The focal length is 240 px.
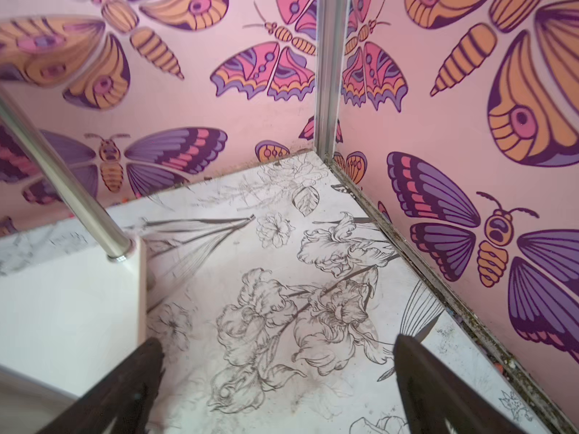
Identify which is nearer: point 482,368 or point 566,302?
point 566,302

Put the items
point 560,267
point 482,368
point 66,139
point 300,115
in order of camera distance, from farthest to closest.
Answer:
point 300,115
point 66,139
point 482,368
point 560,267

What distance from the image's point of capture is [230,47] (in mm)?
369

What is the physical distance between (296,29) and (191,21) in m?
0.162

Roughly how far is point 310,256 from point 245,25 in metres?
0.333

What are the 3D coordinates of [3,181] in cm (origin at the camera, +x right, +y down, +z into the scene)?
(-44.9, -5.1, 36.0)

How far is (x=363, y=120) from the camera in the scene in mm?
409

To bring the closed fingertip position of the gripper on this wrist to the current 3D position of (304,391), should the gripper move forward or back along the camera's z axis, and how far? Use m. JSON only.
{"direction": "forward", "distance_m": 0.136}

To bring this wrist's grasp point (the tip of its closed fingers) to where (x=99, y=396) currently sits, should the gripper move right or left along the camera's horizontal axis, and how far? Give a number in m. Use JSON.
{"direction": "left", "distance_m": 0.048}

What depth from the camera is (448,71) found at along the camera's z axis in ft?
0.841

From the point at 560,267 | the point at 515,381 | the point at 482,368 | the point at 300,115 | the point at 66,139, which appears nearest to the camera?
the point at 560,267

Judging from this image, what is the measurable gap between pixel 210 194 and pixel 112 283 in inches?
8.45

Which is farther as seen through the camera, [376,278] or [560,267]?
[376,278]

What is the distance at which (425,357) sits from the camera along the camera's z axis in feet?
0.270

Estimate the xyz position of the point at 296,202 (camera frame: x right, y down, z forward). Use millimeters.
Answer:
(11, -22, 399)

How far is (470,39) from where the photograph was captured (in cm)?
22.9

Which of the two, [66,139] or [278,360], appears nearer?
[278,360]

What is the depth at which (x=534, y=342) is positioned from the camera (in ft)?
0.824

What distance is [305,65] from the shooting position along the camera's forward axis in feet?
1.405

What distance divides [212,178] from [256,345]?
12.10 inches

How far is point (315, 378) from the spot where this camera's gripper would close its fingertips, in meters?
0.174

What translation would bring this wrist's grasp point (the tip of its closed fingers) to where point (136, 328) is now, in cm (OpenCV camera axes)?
(-12.7, 3.9, 10.7)

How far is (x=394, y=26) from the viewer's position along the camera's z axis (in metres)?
0.305

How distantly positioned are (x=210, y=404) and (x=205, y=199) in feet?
0.906

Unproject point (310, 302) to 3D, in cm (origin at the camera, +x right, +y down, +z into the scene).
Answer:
(2.4, 9.3, 29.0)

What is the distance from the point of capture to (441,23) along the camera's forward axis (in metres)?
0.250

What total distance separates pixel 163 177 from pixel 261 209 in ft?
0.693
